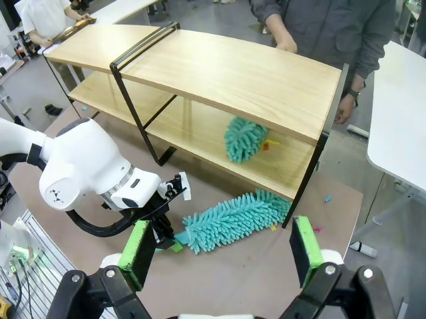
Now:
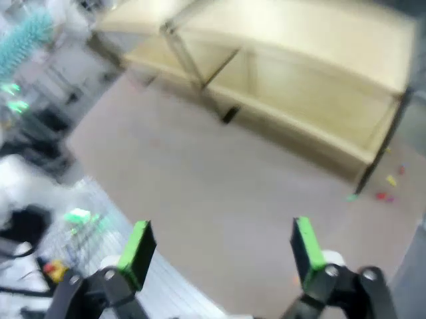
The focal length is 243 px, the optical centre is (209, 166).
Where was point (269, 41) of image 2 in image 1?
[203, 94]
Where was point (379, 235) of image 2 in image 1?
hidden
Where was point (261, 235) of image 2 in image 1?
[198, 267]
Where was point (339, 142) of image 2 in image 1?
[265, 181]
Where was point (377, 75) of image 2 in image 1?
[296, 124]
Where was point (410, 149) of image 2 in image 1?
[335, 182]
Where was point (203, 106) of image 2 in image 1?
[140, 146]
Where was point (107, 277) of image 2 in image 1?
on the gripper
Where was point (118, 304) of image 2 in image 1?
on the gripper
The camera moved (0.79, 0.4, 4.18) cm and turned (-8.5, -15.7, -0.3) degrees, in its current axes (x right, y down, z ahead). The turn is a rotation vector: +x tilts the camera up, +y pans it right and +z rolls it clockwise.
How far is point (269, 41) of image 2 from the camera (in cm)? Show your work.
Same point in image 1: (203, 94)
Lens distortion: too large to triangulate
Depth ≈ 27.7 cm
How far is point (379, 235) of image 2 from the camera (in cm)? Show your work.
Same point in image 1: hidden, so can't triangulate
Depth ≈ 38.8 cm
